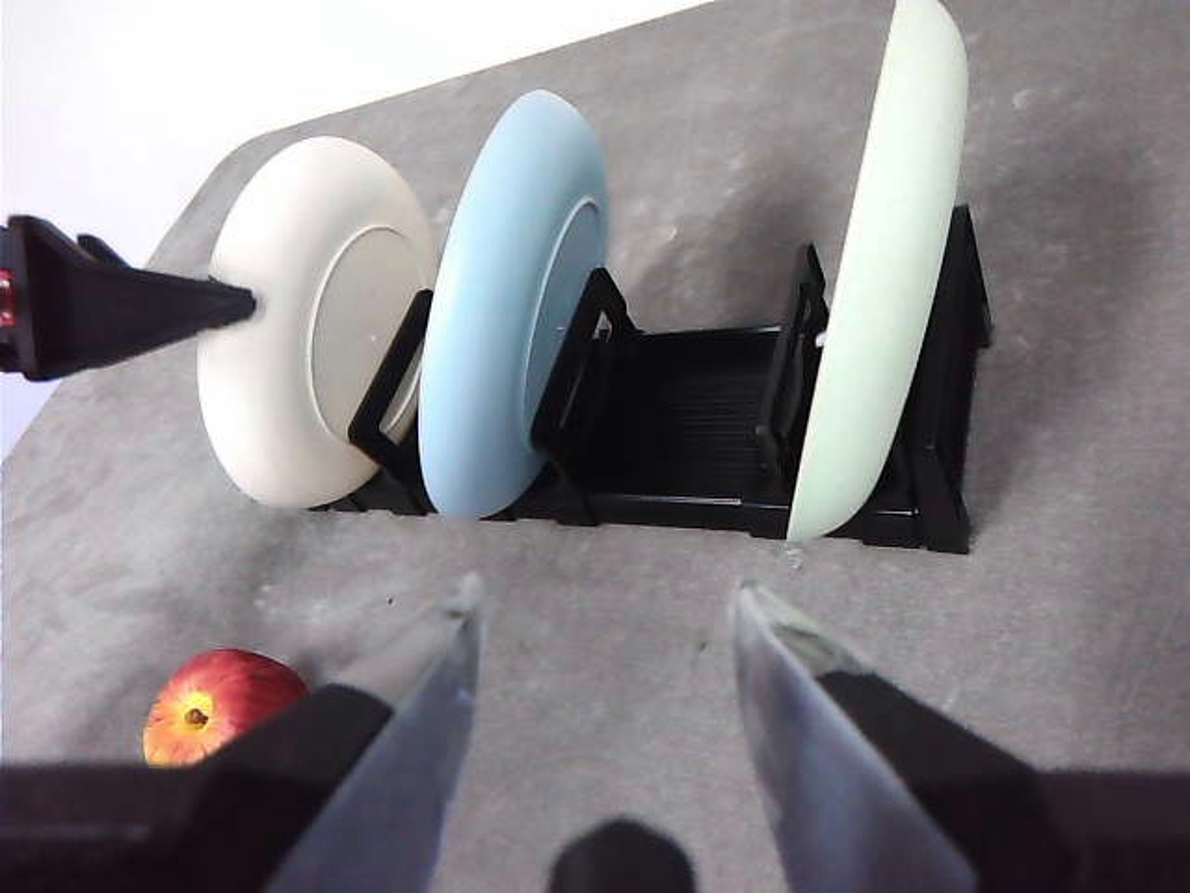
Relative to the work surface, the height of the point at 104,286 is 21.0 centimeters.
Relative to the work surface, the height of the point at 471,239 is 17.8 centimeters.
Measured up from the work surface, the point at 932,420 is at 8.0 centimeters.
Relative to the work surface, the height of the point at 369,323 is 9.1 centimeters.
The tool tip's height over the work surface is 22.1 centimeters.
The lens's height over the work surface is 33.2 centimeters.
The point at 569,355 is 7.1 centimeters above the work surface.
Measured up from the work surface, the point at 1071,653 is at 0.0 centimeters.
